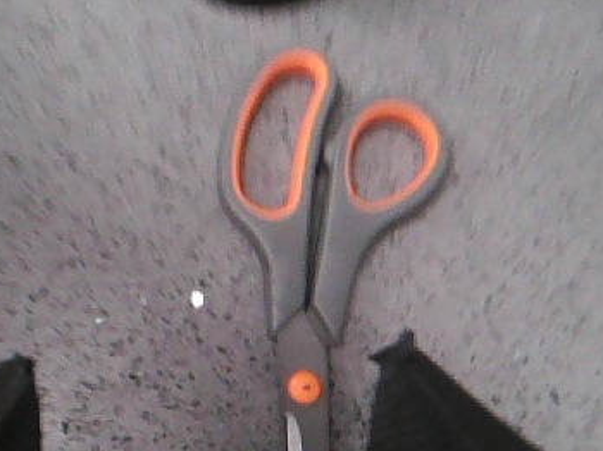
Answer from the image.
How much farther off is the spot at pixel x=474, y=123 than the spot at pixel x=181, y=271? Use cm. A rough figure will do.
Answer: 5 centimeters
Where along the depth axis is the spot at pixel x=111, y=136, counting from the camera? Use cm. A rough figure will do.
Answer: 30 centimeters
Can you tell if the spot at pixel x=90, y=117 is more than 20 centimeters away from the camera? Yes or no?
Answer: yes
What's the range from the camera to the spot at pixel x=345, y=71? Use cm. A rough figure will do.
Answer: 32 centimeters
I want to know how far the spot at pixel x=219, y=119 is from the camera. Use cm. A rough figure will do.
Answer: 31 centimeters
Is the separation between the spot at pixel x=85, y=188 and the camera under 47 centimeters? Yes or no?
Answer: yes
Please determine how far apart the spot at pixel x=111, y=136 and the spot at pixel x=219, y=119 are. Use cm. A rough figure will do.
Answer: 4 centimeters
